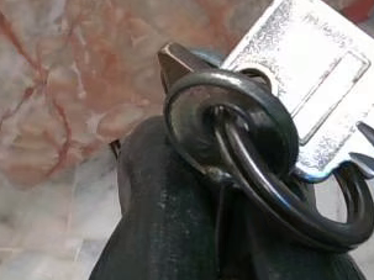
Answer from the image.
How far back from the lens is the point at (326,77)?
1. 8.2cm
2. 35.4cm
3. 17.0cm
1
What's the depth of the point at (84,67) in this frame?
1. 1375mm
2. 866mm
2
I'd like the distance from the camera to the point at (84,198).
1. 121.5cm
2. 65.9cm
1
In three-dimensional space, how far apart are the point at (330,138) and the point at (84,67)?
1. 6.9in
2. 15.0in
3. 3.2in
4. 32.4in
4
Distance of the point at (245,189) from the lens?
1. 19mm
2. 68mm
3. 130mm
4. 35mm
2
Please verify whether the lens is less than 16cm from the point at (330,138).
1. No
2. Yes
2
